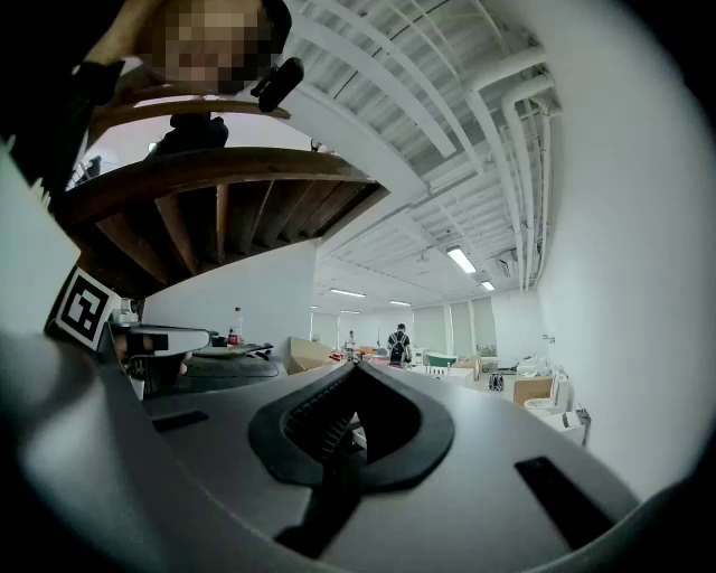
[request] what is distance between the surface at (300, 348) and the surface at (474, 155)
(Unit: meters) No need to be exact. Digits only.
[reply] 2.4
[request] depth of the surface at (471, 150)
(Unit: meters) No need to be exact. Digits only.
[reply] 0.8
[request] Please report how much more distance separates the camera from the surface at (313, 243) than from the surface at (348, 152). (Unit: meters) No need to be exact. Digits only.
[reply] 1.3
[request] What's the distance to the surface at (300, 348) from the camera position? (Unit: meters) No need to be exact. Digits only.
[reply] 1.8
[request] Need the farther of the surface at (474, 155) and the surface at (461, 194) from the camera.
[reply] surface at (461, 194)
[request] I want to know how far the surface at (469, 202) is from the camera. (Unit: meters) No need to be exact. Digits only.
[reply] 1.7
